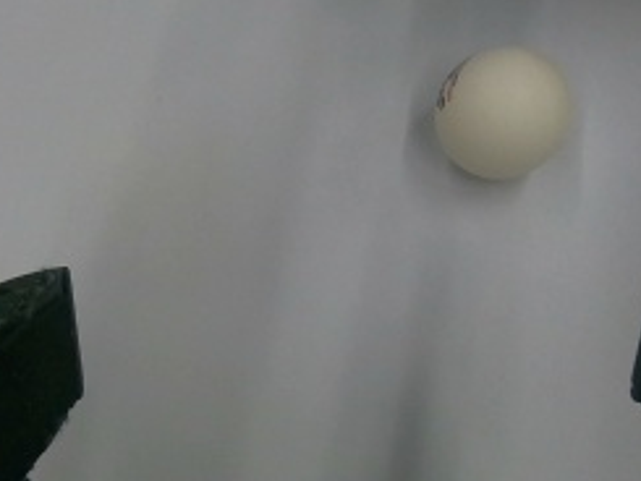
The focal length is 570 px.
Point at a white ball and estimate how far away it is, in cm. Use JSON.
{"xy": [503, 113], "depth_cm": 16.0}
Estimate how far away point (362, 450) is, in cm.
17.0
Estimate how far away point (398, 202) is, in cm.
19.5
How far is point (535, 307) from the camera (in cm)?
17.6
